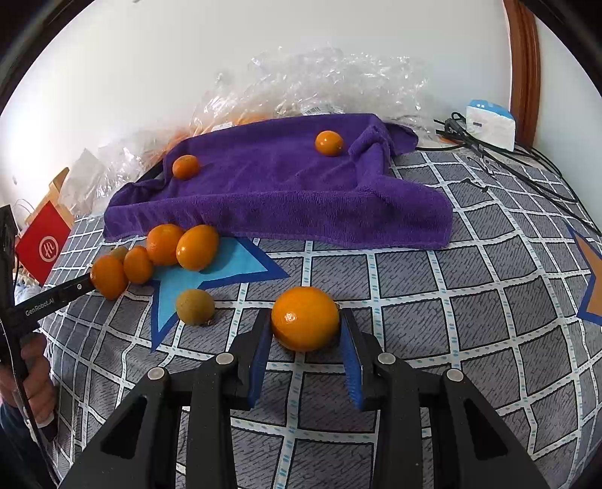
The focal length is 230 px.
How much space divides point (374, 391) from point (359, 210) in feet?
0.35

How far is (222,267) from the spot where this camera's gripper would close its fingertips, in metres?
0.08

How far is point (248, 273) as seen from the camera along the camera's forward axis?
16.1 centimetres

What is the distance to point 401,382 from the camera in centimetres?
6.1

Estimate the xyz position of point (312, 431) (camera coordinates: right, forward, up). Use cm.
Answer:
(0.3, 8.6, -8.2)

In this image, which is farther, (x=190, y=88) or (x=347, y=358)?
(x=190, y=88)

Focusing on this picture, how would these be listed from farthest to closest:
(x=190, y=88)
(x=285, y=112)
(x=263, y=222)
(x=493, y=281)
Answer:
(x=190, y=88)
(x=285, y=112)
(x=263, y=222)
(x=493, y=281)

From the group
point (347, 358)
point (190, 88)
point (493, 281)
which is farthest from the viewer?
point (190, 88)

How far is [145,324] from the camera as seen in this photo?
141 millimetres

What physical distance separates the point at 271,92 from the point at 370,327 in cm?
42.3

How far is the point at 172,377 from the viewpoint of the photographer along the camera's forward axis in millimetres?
64

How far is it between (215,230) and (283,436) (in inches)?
5.96

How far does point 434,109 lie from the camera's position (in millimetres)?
357

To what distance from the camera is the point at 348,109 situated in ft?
0.98

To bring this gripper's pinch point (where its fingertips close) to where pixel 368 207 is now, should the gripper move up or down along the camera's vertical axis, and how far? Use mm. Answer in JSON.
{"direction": "up", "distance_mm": 67}

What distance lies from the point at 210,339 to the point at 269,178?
16.8cm

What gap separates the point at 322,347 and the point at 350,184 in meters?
0.15

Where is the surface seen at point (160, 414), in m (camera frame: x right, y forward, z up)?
(-0.041, 0.045, -0.045)

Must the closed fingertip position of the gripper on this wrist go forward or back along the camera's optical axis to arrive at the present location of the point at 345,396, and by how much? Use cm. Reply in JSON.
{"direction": "back", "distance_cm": 3.3}

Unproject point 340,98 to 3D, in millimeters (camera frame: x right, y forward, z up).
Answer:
(55, 304, 251)

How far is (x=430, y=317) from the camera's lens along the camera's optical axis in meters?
0.11

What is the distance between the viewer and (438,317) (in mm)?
111

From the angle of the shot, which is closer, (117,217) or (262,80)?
(117,217)

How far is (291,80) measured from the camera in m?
0.33

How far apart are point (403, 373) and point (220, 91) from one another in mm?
490

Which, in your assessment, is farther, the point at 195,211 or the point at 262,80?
the point at 262,80

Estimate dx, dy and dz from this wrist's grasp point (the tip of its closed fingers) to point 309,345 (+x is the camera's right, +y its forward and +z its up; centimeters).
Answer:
(0.1, -2.7, -0.5)
